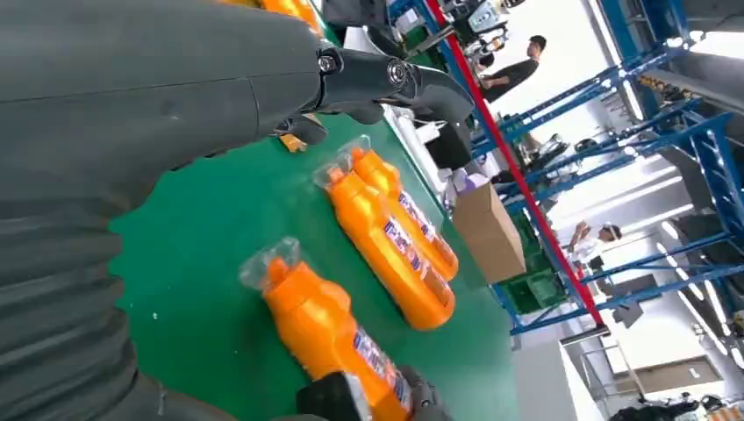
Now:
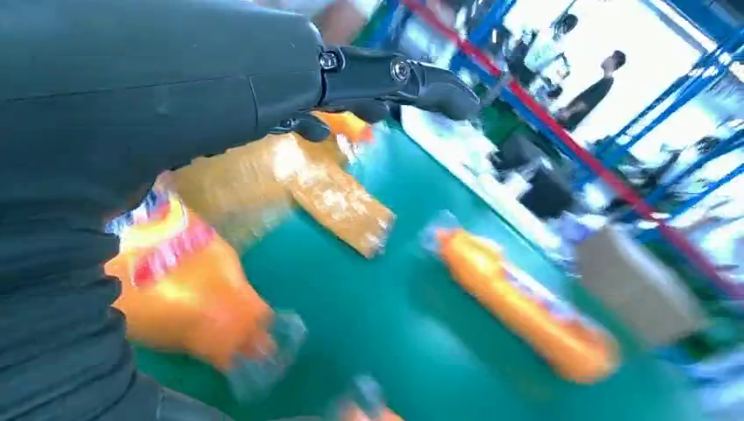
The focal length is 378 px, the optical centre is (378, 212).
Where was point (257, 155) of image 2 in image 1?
hidden
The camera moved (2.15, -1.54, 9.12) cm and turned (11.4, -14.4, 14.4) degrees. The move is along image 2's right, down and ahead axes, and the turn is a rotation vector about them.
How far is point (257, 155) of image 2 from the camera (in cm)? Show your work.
In image 1: hidden, so can't triangulate
Estimated depth ~ 45.8 cm
